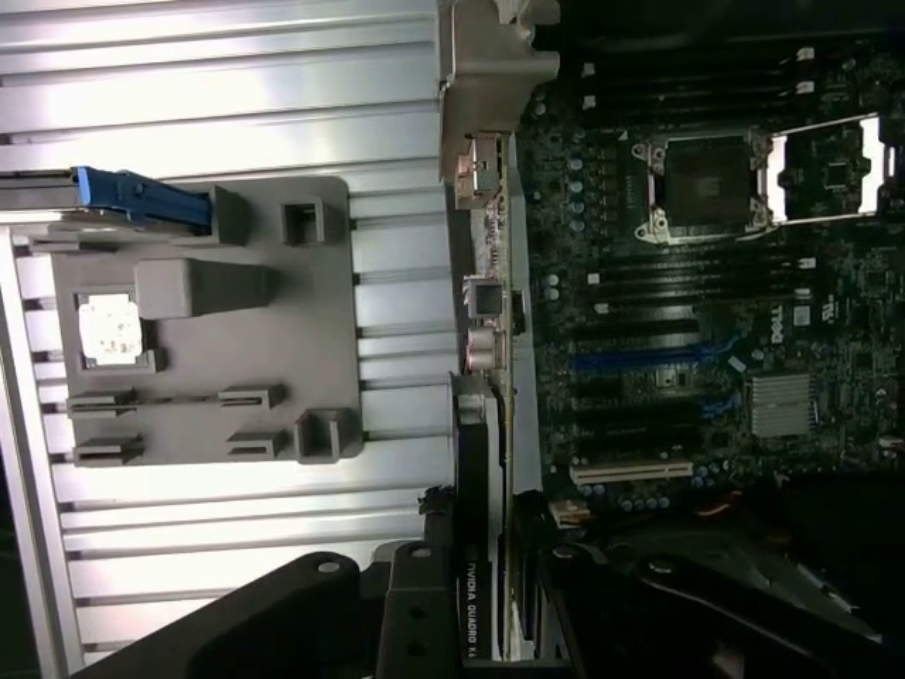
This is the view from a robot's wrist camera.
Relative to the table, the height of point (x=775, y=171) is 1.0 inches.
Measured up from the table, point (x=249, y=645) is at 13.2 inches.
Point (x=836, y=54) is 0.7 inches above the table.
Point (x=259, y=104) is 0.0 inches above the table.
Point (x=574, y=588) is 12.7 inches above the table.
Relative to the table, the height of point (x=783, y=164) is 1.0 inches.
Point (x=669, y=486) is 0.7 inches above the table.
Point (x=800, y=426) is 0.7 inches above the table.
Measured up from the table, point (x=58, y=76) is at 0.0 inches.
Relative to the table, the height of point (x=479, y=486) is 10.8 inches.
